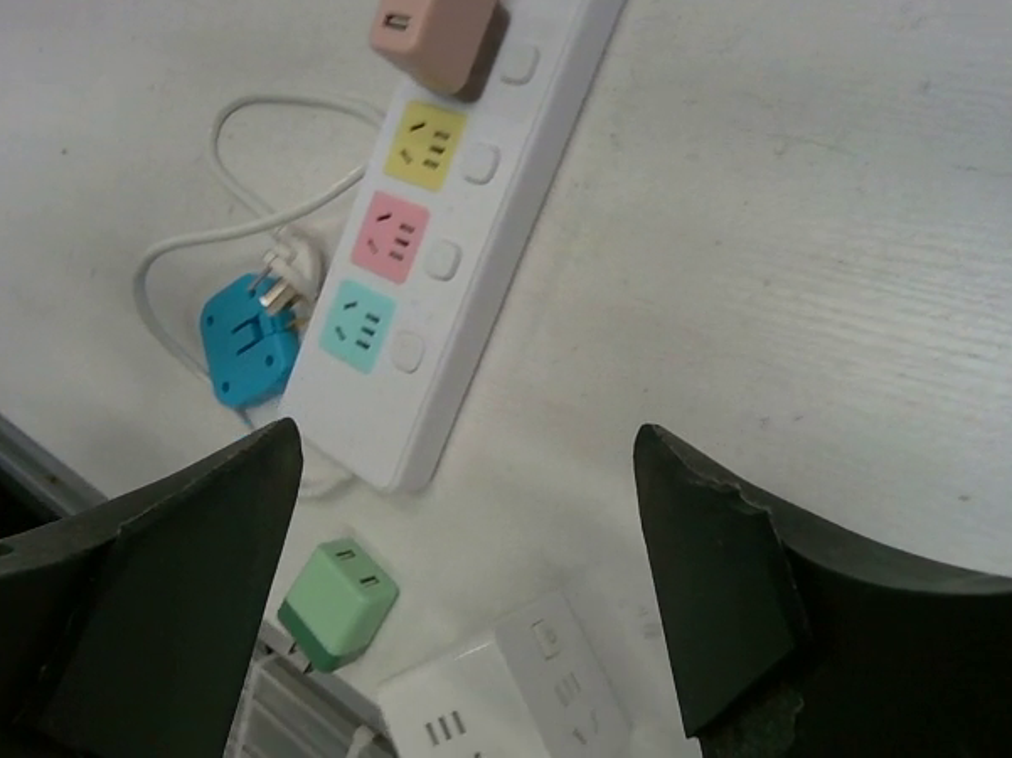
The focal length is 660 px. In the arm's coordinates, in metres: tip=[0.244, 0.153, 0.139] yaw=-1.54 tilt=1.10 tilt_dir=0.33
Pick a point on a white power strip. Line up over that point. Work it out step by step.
White power strip: at (521, 691)
Spot straight below the gripper: (641, 444)
Error right in the image ≈ -0.023 m
Error up in the image ≈ -0.080 m
Image right, in the arm's axes = (cos(yaw), sin(yaw)) = (cos(-1.54), sin(-1.54)) = (0.031, -1.000)
Image up, in the arm's axes = (-sin(yaw), cos(yaw)) = (1.000, 0.031)
Move = error right × image right + error up × image up = -0.023 × (0.031, -1.000) + (-0.080) × (1.000, 0.031) = (-0.081, 0.021) m
Goal = tip + move = (0.244, 0.153) + (-0.081, 0.021) = (0.163, 0.174) m
Length of the move = √((-0.081)² + 0.021²) = 0.084 m
Lined up before the move (within 0.02 m)? 0.084 ≥ 0.02, so no
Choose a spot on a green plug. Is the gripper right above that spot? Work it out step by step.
Green plug: at (342, 597)
Spot straight below the gripper: (641, 444)
Error right in the image ≈ -0.131 m
Error up in the image ≈ -0.069 m
Image right, in the arm's axes = (cos(yaw), sin(yaw)) = (cos(-1.54), sin(-1.54)) = (0.031, -1.000)
Image up, in the arm's axes = (-sin(yaw), cos(yaw)) = (1.000, 0.031)
Move = error right × image right + error up × image up = -0.131 × (0.031, -1.000) + (-0.069) × (1.000, 0.031) = (-0.073, 0.129) m
Goal = tip + move = (0.244, 0.153) + (-0.073, 0.129) = (0.171, 0.282) m
Length of the move = √((-0.073)² + 0.129²) = 0.148 m
Lined up (within 0.02 m)? 0.148 ≥ 0.02, so no
